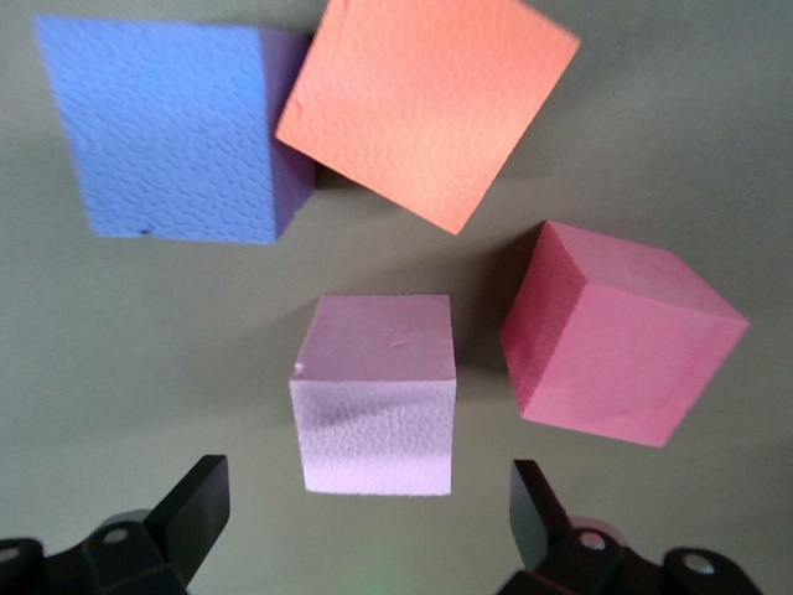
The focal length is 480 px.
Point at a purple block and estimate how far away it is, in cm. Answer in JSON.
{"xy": [373, 384], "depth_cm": 17.2}
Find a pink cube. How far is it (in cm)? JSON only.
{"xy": [615, 334], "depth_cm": 16.2}
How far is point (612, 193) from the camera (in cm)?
19.8
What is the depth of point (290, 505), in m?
0.299
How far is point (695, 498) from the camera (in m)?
0.286
